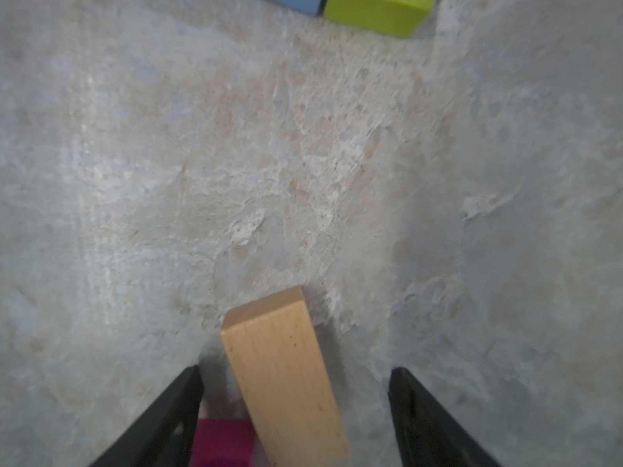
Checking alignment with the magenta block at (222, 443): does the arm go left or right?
left

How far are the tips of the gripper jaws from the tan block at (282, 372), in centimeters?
1.0

